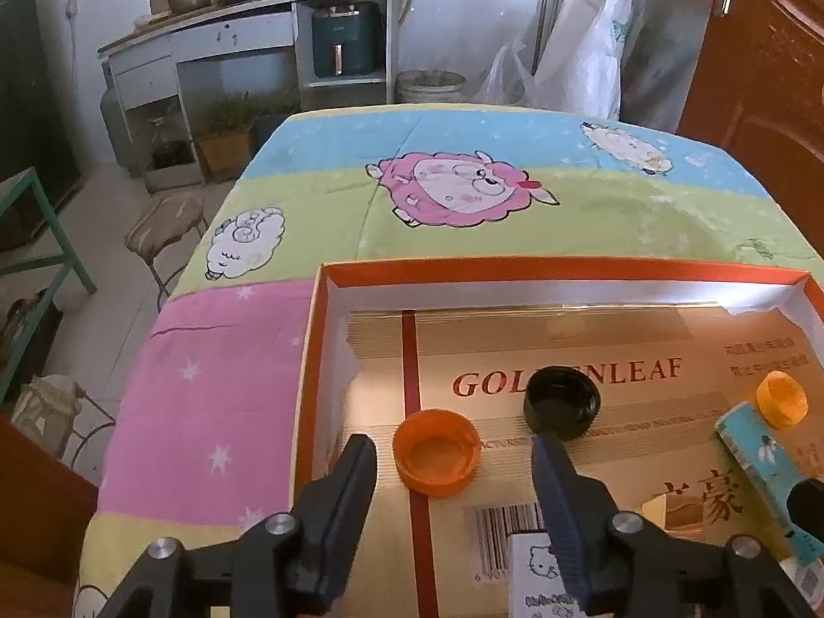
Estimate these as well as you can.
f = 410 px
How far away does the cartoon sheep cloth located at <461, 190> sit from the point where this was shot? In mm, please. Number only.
277
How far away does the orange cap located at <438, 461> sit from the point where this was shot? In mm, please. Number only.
144
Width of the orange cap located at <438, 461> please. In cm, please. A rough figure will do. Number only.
3
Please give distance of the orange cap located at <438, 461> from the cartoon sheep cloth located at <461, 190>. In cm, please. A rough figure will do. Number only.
20
